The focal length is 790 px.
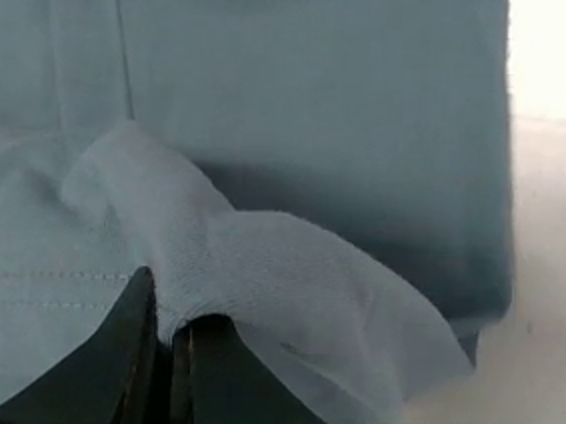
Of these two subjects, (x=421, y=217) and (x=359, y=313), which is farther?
(x=421, y=217)

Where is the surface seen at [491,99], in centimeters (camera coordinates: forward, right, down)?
(25.0, 6.4, -3.5)

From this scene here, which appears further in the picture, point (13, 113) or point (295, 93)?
point (13, 113)

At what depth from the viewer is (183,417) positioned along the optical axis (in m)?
0.082

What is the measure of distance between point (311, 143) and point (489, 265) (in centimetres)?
7.0

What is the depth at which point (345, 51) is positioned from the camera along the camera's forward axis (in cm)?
26.2

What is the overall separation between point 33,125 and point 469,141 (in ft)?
0.542

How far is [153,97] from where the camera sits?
285 mm

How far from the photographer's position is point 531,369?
0.255 m

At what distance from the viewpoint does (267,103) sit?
0.892 ft

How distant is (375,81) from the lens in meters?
0.260

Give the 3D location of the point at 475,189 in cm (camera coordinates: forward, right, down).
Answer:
(25.3, 6.0, -0.7)

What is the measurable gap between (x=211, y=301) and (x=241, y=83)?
16.3cm

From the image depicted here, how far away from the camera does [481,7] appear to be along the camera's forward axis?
0.812 feet

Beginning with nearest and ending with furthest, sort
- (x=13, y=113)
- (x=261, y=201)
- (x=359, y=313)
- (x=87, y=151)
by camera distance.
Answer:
(x=359, y=313), (x=87, y=151), (x=261, y=201), (x=13, y=113)

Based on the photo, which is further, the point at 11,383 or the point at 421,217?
the point at 421,217

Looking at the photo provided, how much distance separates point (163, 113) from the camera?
284mm

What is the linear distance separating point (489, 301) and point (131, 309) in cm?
16.4

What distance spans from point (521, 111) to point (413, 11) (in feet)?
0.152

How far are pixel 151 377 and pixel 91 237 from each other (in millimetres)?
113

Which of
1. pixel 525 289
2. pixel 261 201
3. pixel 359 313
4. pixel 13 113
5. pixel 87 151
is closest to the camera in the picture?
pixel 359 313

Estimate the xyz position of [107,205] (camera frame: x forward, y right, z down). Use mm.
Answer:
(193, -44, -2)

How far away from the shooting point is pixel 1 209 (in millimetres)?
208
